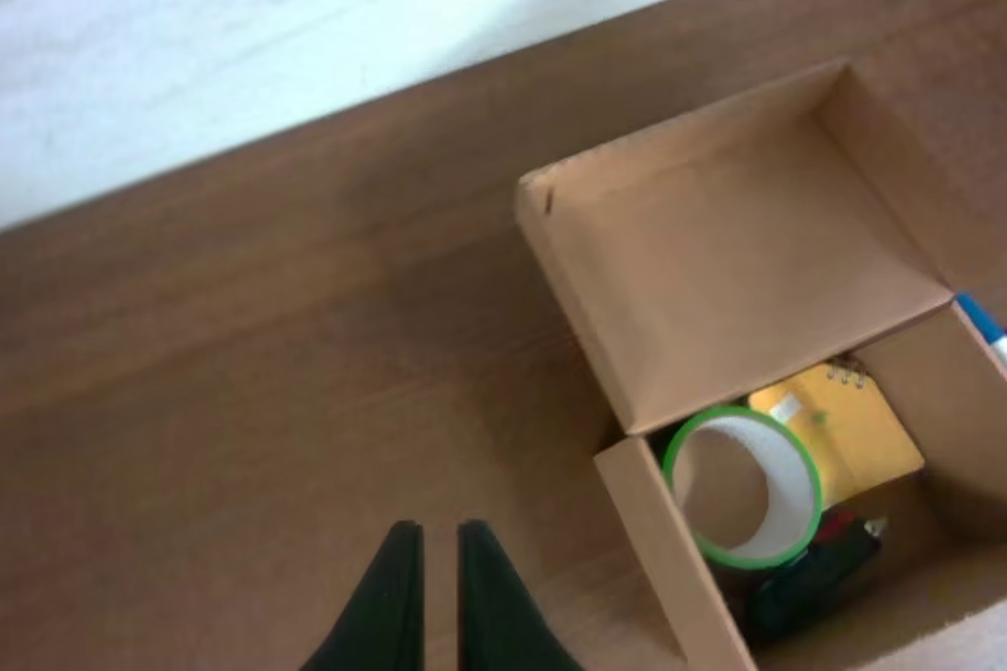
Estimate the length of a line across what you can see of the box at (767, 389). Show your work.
Physical span ≈ 19.4 cm
Endpoints: (624, 439), (967, 321)
Apparent span = √((967 − 624)² + (439 − 321)²) = 363 px
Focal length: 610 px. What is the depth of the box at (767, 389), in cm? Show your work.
Depth = focal length × physical span ÷ apparent span = 610 × 19.4 ÷ 363 = 32.6 cm
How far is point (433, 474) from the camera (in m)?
0.40
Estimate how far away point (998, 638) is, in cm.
36.2
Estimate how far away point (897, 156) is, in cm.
32.3
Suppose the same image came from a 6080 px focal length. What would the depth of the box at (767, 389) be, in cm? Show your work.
Depth = focal length × physical span ÷ apparent span = 6080 × 19.4 ÷ 363 = 324.9 cm
